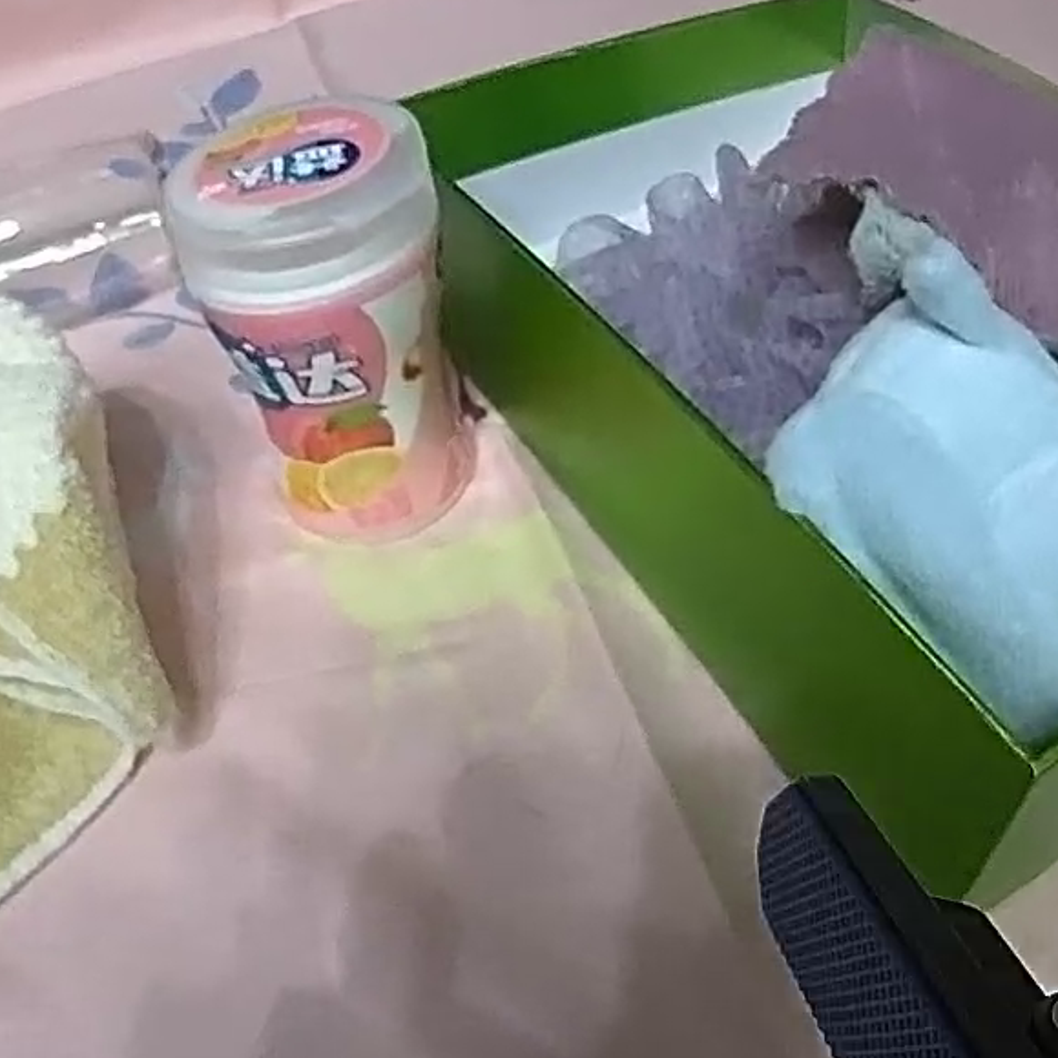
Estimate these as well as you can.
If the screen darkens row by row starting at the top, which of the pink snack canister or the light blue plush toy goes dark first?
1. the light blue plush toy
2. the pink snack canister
2.

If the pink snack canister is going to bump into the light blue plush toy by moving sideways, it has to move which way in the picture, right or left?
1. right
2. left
1.

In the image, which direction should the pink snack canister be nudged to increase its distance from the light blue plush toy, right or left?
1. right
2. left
2.

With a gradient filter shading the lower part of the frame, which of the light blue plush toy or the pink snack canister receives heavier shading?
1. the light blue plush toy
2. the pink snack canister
1.

